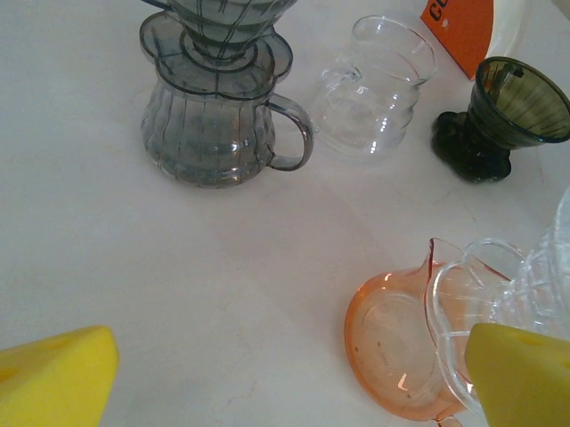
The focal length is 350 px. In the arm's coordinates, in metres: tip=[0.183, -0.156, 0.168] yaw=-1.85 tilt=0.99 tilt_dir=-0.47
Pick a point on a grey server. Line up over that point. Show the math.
Grey server: at (209, 133)
Going straight down, the gripper lands at: (226, 381)
Error right in the image ≈ -0.029 m
Error up in the image ≈ 0.152 m
Image right, in the arm's axes = (cos(yaw), sin(yaw)) = (cos(-1.85), sin(-1.85)) = (-0.276, -0.961)
Image up, in the arm's axes = (-sin(yaw), cos(yaw)) = (0.961, -0.276)
Move = error right × image right + error up × image up = -0.029 × (-0.276, -0.961) + 0.152 × (0.961, -0.276) = (0.154, -0.014) m
Goal = tip + move = (0.183, -0.156) + (0.154, -0.014) = (0.337, -0.170) m
Length of the move = √(0.154² + (-0.014)²) = 0.155 m
Already lined up (within 0.02 m)? 0.155 ≥ 0.02, so no
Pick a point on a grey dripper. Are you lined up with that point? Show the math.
Grey dripper: at (218, 36)
Going straight down, the gripper lands at: (226, 381)
Error right in the image ≈ -0.031 m
Error up in the image ≈ 0.161 m
Image right, in the arm's axes = (cos(yaw), sin(yaw)) = (cos(-1.85), sin(-1.85)) = (-0.276, -0.961)
Image up, in the arm's axes = (-sin(yaw), cos(yaw)) = (0.961, -0.276)
Move = error right × image right + error up × image up = -0.031 × (-0.276, -0.961) + 0.161 × (0.961, -0.276) = (0.163, -0.015) m
Goal = tip + move = (0.183, -0.156) + (0.163, -0.015) = (0.346, -0.171) m
Length of the move = √(0.163² + (-0.015)²) = 0.164 m
Lined up (within 0.02 m)? 0.164 ≥ 0.02, so no
